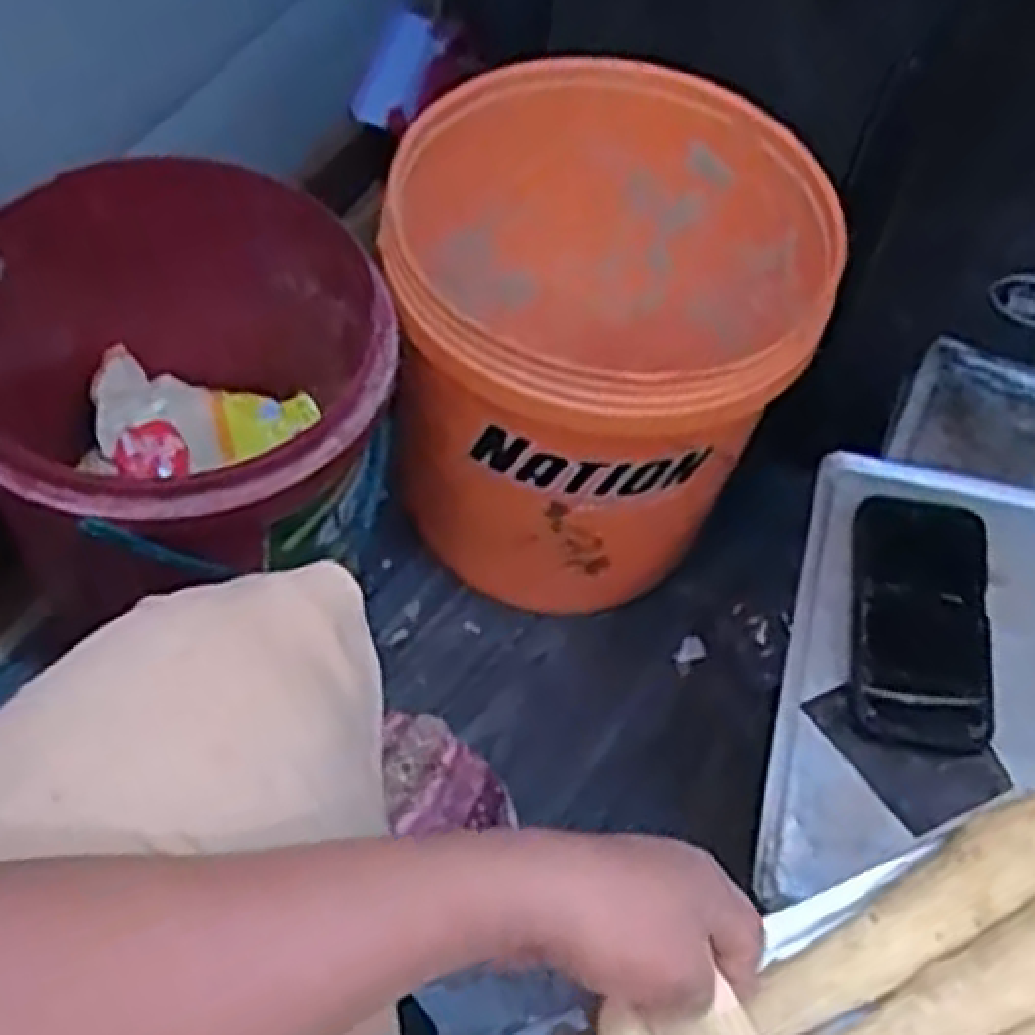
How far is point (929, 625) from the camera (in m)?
0.743
